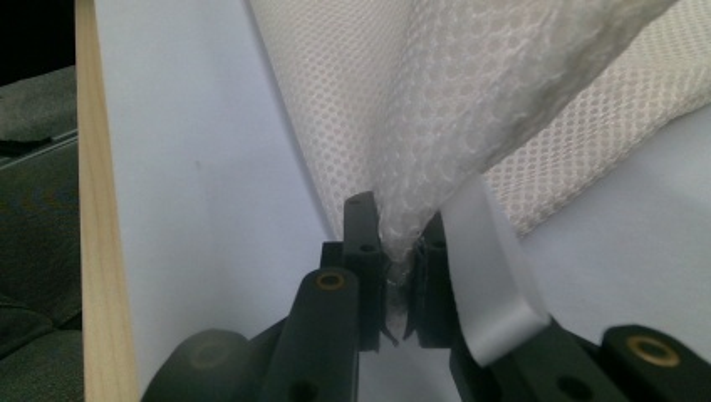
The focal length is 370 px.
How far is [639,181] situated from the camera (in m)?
0.132

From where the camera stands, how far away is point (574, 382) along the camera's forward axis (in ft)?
0.157

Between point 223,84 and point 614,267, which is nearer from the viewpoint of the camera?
point 614,267

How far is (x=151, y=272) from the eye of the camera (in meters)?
0.143

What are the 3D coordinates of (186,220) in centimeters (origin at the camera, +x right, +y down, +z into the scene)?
(-7.2, 0.8, 15.5)

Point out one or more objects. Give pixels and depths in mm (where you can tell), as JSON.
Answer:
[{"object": "cloth", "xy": [470, 92], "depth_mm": 75}, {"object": "pale flat strip", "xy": [490, 277]}]

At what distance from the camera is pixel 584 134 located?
13.9 centimetres

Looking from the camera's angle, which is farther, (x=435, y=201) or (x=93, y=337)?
(x=93, y=337)

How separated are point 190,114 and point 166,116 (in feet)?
0.045

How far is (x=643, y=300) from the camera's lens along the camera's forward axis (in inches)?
4.59

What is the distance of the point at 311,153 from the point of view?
0.140m

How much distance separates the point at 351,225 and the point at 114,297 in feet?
0.362

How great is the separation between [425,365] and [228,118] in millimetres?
151

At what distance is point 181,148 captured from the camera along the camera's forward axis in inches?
7.14

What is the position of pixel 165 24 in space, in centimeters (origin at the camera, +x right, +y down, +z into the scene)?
(-13.5, -12.6, 25.7)

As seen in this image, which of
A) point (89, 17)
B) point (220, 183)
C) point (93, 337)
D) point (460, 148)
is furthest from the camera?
point (89, 17)

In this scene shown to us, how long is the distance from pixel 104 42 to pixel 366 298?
11.14 inches

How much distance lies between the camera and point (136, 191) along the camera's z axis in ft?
0.551
